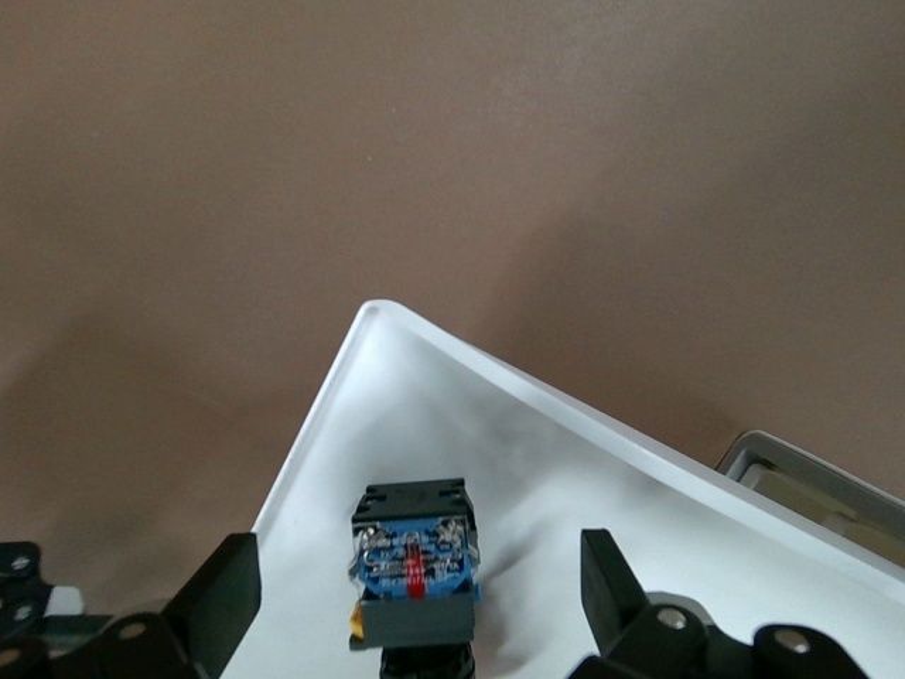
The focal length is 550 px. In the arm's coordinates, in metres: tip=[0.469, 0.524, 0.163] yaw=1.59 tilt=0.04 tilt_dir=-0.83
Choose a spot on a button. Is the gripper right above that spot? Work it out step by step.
Button: at (412, 566)
Where the gripper would land: (419, 541)
Error right in the image ≈ -0.001 m
Error up in the image ≈ -0.001 m
Image right, in the arm's axes = (cos(yaw), sin(yaw)) = (cos(1.59), sin(1.59)) = (-0.019, 1.000)
Image up, in the arm's axes = (-sin(yaw), cos(yaw)) = (-1.000, -0.019)
Move = error right × image right + error up × image up = -0.001 × (-0.019, 1.000) + (-0.001) × (-1.000, -0.019) = (0.001, -0.001) m
New position = tip + move = (0.469, 0.524) + (0.001, -0.001) = (0.470, 0.523) m
Distance to move = √(0.001² + (-0.001)²) = 0.001 m
Lined up (within 0.02 m)? 0.001 < 0.02, so yes
